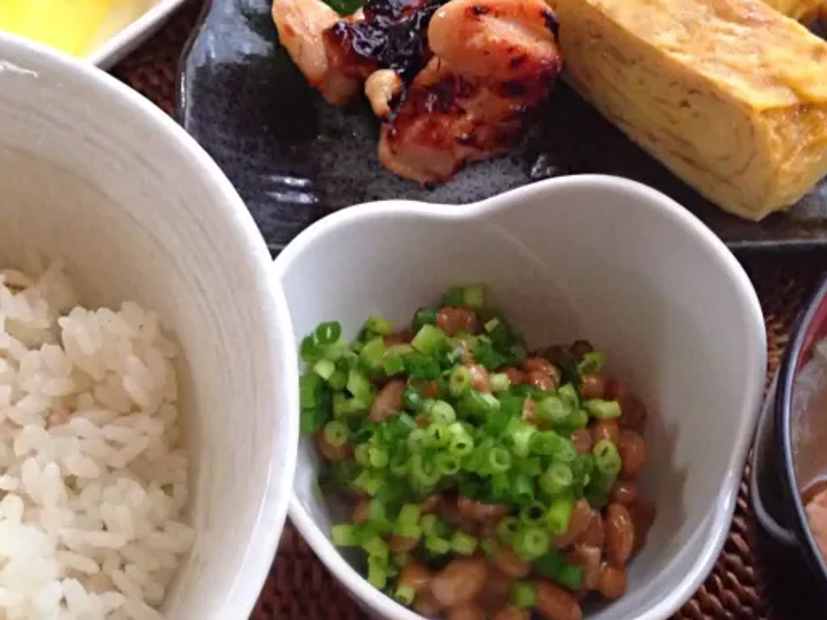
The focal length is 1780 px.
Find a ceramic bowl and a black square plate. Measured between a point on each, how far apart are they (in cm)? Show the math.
Ceramic bowl: pixel (562, 297), depth ≈ 35.5 cm
Black square plate: pixel (570, 134), depth ≈ 42.9 cm
Difference across the image ≈ 4.2 cm
Depth difference = 42.9 - 35.5 = 7.4 cm
Straight-line distance = √(difference across the image² + depth difference²) = √(4.2² + 7.4²) = 8.5 cm
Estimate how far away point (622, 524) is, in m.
0.325
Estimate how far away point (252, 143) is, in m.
0.405
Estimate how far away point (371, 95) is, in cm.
41.1
